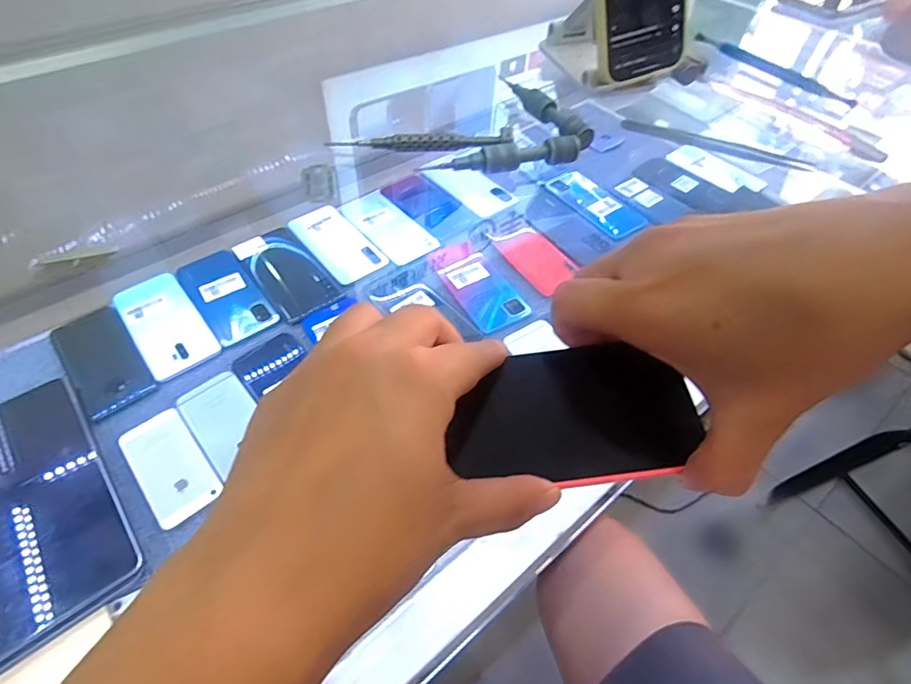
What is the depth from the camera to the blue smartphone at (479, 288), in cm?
63.1
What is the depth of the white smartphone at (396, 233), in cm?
70.6
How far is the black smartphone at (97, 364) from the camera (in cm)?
55.0
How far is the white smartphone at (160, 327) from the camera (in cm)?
58.6
